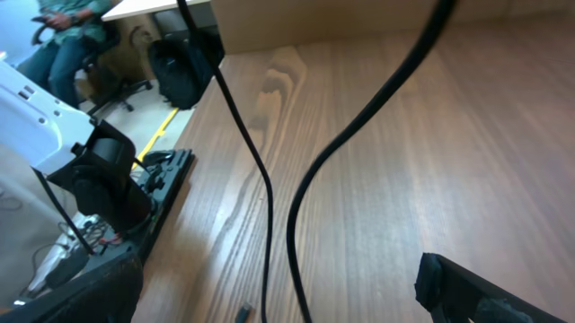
proximity winner the spot at (153, 204) vs the spot at (76, 36) - The spot at (153, 204).
the spot at (317, 91) range from camera - 59.3 centimeters.
the spot at (517, 265) depth - 30.0 centimeters.
depth of the spot at (244, 62) - 75.4 centimeters.
distant one of the spot at (437, 309), the spot at (259, 13) - The spot at (259, 13).
distance from the spot at (76, 36) to the spot at (244, 62) - 198.1 centimeters.
